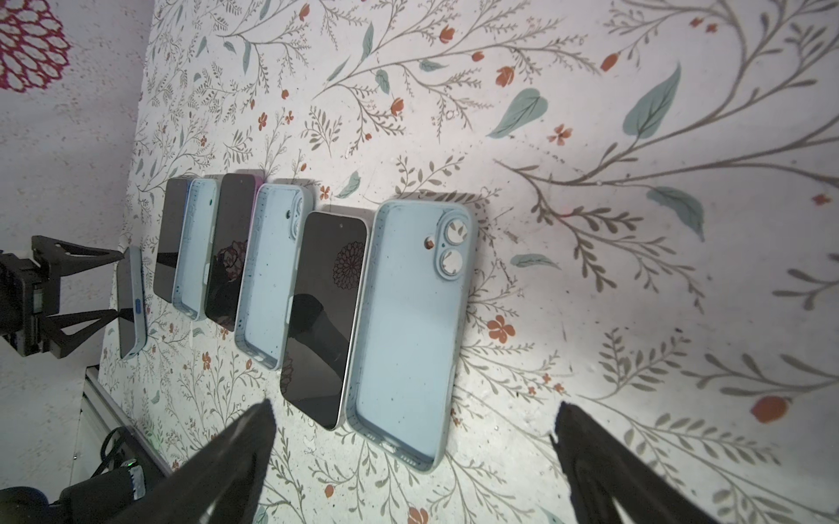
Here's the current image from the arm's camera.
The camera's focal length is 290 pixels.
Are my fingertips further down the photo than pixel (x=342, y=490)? No.
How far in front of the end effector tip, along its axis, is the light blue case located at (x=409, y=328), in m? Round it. 0.09 m.
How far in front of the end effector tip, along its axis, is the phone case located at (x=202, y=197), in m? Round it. 0.28 m.
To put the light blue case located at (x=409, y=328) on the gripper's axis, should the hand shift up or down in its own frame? Down.
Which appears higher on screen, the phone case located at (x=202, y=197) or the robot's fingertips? The phone case located at (x=202, y=197).
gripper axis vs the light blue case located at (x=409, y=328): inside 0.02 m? No.
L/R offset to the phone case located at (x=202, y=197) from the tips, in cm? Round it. 25 cm left.
